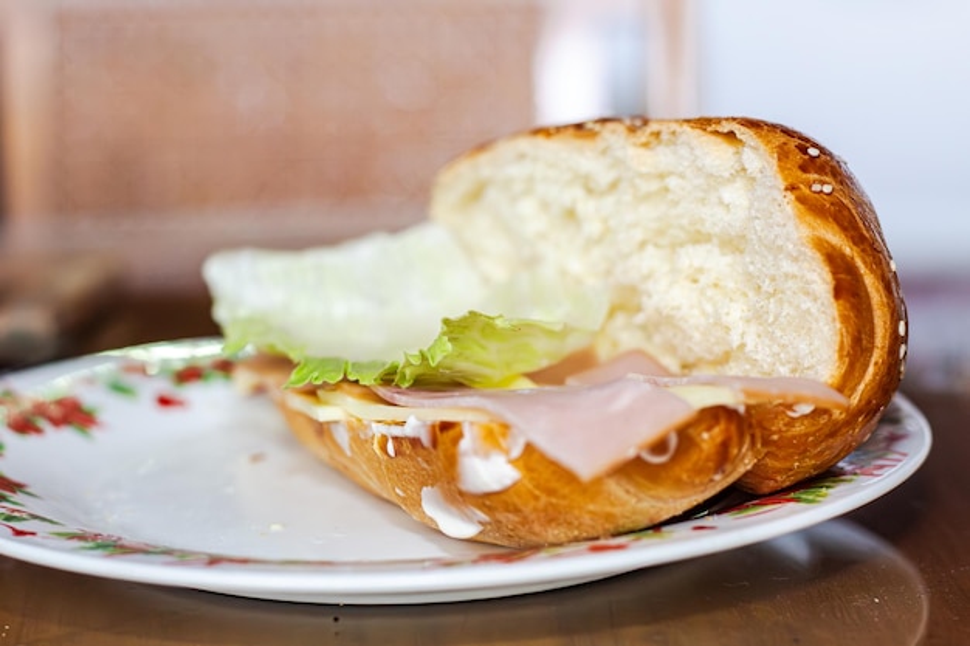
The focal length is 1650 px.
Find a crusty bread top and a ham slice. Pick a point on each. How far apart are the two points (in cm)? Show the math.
Crusty bread top: at (705, 254), depth: about 36.3 cm
Ham slice: at (615, 406), depth: about 29.5 cm
Gap across the image: about 3.9 cm
Depth gap = 36.3 - 29.5 = 6.8 cm
Total distance = sqrt(gap across the image^2 + depth gap^2) = sqrt(3.9^2 + 6.8^2) = 7.8 cm
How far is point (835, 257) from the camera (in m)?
0.326
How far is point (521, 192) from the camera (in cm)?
42.0
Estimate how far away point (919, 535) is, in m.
0.331
